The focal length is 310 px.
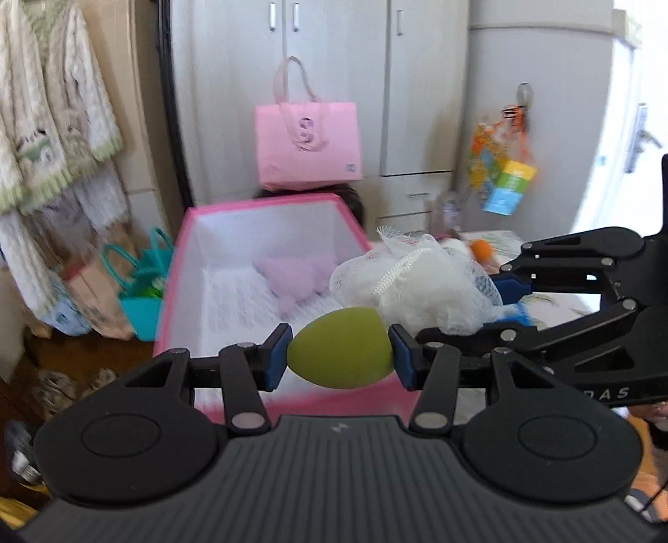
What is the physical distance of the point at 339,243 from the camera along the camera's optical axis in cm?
43.0

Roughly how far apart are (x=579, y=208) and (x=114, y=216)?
151.8 cm

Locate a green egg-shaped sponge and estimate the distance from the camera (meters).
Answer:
[340, 348], 0.135 meters

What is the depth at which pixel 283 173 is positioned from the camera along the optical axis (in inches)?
35.26

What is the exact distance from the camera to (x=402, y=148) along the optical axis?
1.124 meters

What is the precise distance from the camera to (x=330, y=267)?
1.393ft

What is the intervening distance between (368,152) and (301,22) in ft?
1.738

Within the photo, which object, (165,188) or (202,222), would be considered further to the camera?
(165,188)

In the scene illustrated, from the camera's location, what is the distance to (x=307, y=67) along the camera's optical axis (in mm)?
857

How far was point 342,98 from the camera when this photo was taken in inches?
37.47

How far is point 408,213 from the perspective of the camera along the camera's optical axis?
1.315 m

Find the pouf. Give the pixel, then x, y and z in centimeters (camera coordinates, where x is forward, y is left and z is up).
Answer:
[418, 286], at (14.5, -3.9, -1.4)

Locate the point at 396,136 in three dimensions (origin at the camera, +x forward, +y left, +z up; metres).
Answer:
(1.088, -0.222, 0.453)

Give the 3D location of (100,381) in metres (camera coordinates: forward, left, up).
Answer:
(0.864, 0.904, -0.470)

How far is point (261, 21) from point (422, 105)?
0.644 meters

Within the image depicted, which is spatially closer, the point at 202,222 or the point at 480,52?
the point at 202,222

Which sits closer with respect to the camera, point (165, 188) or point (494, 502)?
point (494, 502)

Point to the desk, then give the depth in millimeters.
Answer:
[543,301], 412 millimeters

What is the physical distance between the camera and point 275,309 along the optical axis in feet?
1.280

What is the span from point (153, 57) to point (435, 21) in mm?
1048
